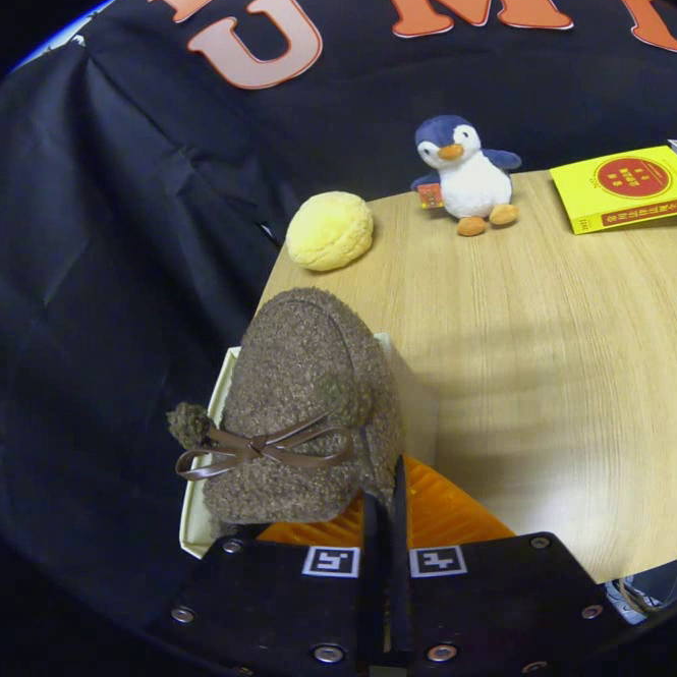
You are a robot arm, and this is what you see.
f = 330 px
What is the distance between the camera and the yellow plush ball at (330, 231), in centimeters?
52.9 centimeters.
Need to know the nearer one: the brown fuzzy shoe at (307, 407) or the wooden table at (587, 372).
The brown fuzzy shoe.
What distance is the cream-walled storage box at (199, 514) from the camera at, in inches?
9.3 inches.
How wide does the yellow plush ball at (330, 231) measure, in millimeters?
150 millimeters.
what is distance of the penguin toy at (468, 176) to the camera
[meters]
0.465 meters.
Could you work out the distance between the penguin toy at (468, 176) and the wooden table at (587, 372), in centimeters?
36.9 centimeters.
